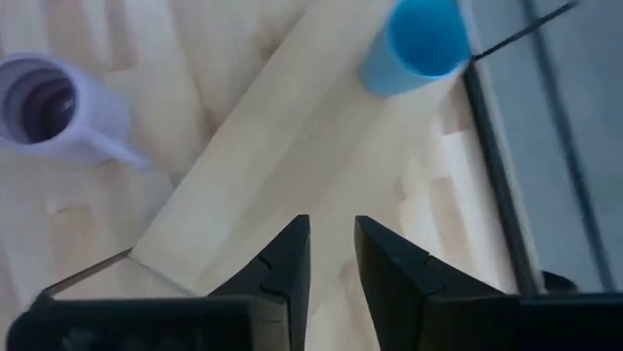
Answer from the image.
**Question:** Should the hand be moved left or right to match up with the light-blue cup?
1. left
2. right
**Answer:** 2. right

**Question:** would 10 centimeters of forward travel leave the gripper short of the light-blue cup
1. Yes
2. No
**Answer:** 1. Yes

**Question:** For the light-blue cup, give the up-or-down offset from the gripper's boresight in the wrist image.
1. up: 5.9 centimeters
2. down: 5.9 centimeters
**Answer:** 1. up: 5.9 centimeters

